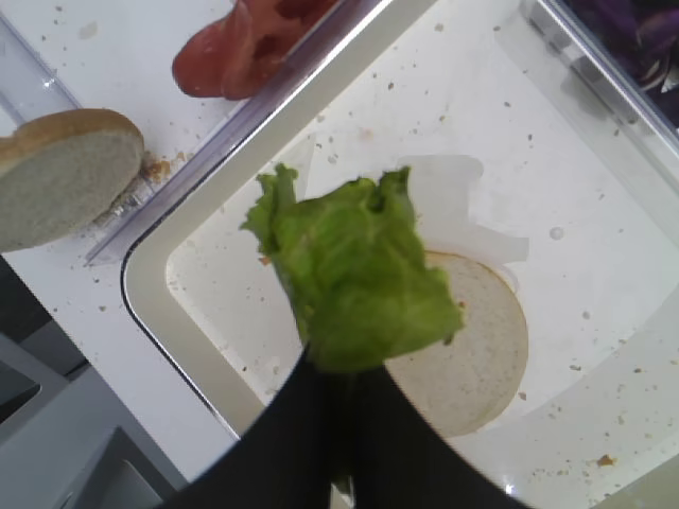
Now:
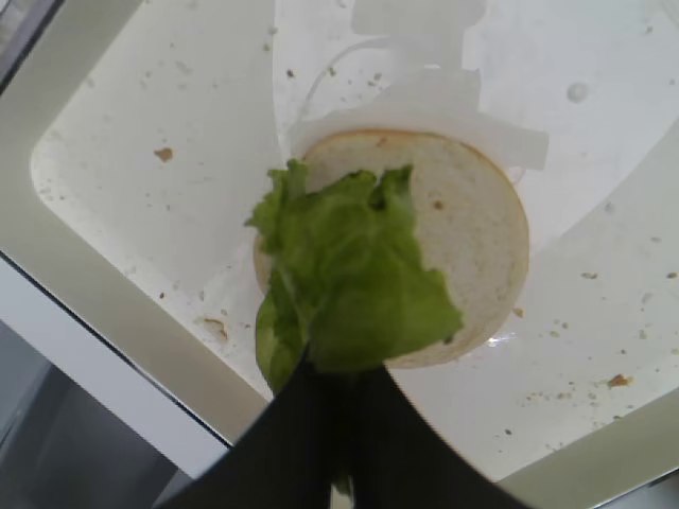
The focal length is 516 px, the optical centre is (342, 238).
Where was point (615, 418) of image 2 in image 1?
[606, 495]
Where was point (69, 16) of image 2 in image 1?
[225, 168]
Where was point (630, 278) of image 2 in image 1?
[606, 371]
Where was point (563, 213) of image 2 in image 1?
[552, 318]
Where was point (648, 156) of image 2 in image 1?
[609, 279]
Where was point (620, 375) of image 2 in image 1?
[606, 456]
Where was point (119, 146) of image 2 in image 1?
[233, 253]
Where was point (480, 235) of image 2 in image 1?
[491, 329]
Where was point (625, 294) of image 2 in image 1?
[604, 384]
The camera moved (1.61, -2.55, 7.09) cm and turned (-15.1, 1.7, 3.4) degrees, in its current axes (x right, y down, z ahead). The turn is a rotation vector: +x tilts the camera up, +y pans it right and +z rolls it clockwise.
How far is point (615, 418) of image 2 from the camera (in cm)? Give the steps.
Match in image 1: (606, 495)
Lens distortion: small
Corrected for the turn = (606, 495) rotated by (15.1, -1.7, -3.4) degrees = (576, 326)
Shift in y = 326 − 418 = -92 px
Pixels from centre = 326 − 238 = 88 px
Depth = (focal length × move down − pixels from centre × move ahead) ÷ shift = (516 × (-2.55) − 88 × 7.09) ÷ (-92) = (-1315.8 − 623.92) ÷ (-92) = -1939.72 ÷ (-92) = 21.1 cm
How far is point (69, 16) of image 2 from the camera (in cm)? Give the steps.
Match in image 1: (225, 168)
Lens distortion: small
Corrected for the turn = (225, 168) rotated by (15.1, -1.7, -3.4) degrees = (191, 28)
Shift in x = 191 − 69 = 122 px
Pixels from centre = 191 − 342 = -151 px
Depth = (focal length × move right − pixels from centre × move ahead) ÷ shift = (516 × 1.61 − (-151) × 7.09) ÷ 122 = (830.76 − (-1070.59)) ÷ 122 = 1901.35 ÷ 122 = 15.6 cm
